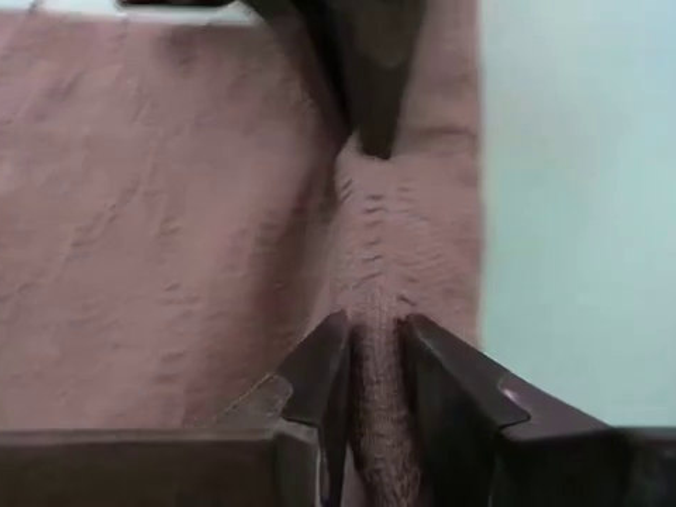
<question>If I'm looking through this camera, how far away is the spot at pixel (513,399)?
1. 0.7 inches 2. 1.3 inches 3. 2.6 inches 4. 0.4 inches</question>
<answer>3.</answer>
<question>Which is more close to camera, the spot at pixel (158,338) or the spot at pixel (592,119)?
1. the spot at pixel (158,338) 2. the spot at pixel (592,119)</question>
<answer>1.</answer>
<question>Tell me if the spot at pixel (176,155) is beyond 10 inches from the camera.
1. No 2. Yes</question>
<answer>1.</answer>
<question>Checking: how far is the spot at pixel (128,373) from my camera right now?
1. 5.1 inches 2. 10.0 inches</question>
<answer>1.</answer>
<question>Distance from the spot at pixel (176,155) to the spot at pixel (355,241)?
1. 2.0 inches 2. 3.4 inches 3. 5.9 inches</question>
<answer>2.</answer>
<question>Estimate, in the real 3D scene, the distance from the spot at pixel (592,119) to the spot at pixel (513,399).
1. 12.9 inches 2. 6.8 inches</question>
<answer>2.</answer>
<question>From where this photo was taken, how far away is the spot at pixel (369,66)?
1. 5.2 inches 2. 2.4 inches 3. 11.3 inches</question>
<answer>1.</answer>
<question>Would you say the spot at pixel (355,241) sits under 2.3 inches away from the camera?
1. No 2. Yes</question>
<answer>1.</answer>
